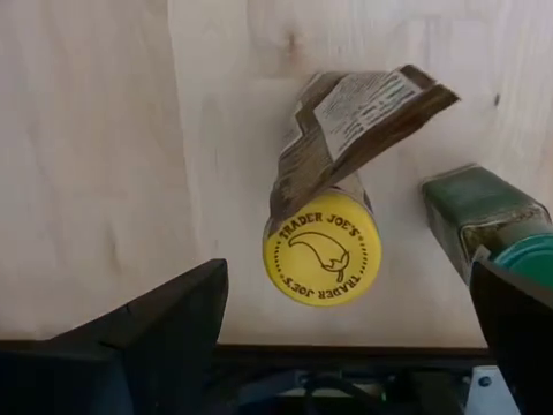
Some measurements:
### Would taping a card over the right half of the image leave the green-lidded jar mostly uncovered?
no

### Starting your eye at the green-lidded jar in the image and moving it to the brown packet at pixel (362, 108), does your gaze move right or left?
left

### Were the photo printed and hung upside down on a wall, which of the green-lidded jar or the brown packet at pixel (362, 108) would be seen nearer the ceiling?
the green-lidded jar

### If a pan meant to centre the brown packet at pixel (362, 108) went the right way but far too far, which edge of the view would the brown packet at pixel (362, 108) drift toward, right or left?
left

